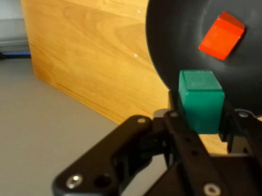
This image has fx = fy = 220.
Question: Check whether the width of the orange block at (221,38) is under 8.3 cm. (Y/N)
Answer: Y

